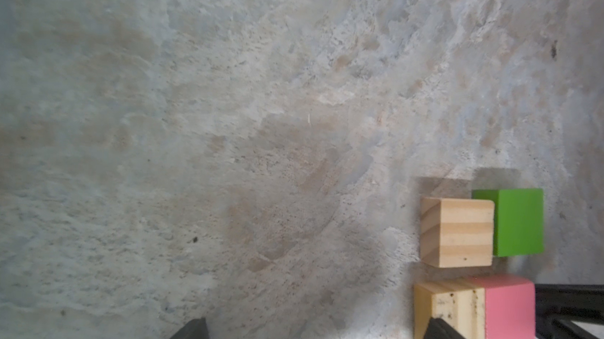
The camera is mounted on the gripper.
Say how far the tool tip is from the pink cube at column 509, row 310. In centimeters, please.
9.8
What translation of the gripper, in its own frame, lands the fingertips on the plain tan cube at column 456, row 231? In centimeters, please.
right: 6.6, up: 2.2, forward: 3.0
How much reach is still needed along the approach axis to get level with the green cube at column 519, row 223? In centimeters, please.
3.8
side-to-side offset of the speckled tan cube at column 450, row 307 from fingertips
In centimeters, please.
right: 6.2
